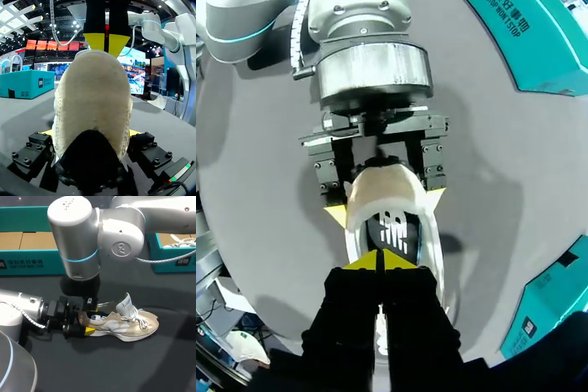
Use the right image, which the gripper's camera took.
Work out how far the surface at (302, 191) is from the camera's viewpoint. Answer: 0.209 m
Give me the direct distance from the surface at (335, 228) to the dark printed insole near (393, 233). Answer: 0.086 m
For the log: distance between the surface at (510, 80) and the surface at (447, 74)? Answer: 0.124 m
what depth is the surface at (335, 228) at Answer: 0.222 m
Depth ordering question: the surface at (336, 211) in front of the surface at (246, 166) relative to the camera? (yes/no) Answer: Yes
